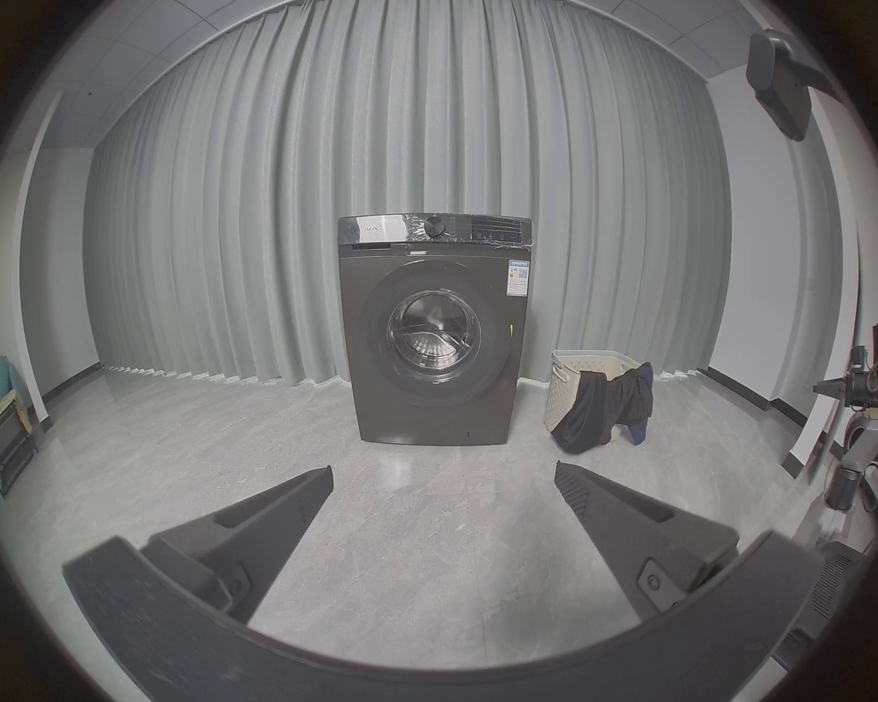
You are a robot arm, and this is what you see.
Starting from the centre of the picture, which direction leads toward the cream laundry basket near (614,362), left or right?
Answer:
right
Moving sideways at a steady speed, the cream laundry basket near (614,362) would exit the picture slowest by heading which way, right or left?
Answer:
left
